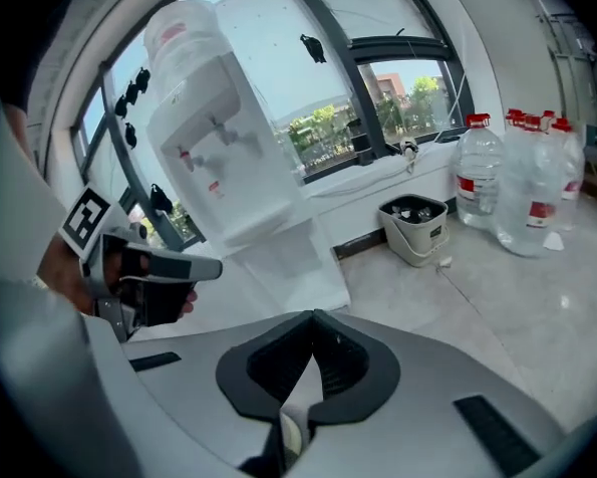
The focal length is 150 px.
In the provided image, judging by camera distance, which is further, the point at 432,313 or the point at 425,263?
the point at 425,263

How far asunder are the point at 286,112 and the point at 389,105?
64.8cm

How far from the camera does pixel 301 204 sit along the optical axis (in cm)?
35.4

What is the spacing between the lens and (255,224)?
1.150 ft

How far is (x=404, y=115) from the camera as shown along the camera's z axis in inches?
26.76

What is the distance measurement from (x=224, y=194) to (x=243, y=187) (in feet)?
0.194

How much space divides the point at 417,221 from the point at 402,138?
0.666 m

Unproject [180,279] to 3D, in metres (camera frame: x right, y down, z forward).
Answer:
(-0.113, 0.038, 0.124)

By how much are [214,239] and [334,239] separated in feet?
1.704

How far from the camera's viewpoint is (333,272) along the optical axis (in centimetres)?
50.6

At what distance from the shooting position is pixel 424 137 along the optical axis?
67.4 cm

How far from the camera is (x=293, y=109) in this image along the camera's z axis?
2.397 ft

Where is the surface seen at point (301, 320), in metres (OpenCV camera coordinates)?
(0.001, 0.055, 0.096)

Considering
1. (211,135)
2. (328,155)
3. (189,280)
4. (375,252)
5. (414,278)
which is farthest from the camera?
(328,155)

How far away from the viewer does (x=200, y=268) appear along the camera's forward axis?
0.436 ft

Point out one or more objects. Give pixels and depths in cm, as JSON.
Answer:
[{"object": "white panel", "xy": [296, 268], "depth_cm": 50.8}]

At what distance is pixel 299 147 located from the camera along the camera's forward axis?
0.846 metres

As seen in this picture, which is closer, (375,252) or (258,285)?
(258,285)
